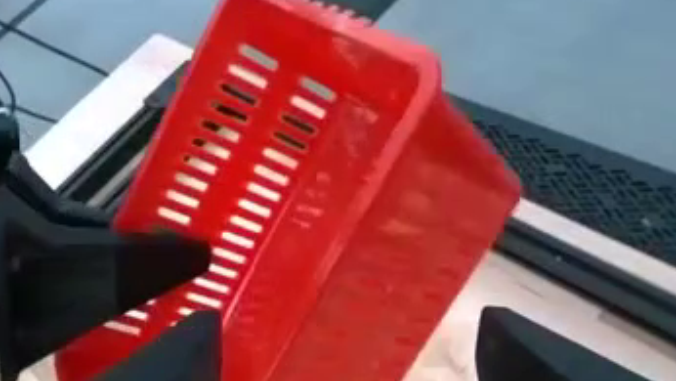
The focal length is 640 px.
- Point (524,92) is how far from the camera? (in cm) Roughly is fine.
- about 165 cm
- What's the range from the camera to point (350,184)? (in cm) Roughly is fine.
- about 23 cm
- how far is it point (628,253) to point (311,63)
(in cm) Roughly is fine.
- about 28 cm
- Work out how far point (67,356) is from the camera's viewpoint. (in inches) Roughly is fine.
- about 8 in
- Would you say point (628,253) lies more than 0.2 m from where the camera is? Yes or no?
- yes
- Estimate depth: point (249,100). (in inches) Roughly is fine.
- about 9 in
